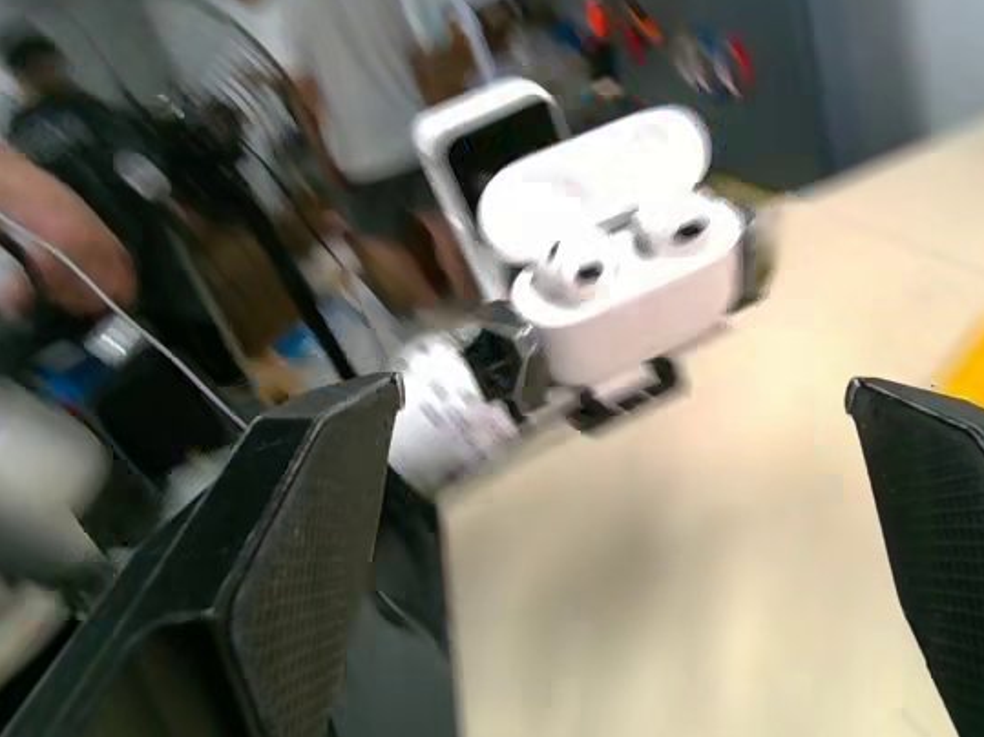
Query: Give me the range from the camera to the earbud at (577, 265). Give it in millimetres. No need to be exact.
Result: Roughly 201 mm
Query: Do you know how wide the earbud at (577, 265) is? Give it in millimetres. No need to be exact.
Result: Roughly 18 mm
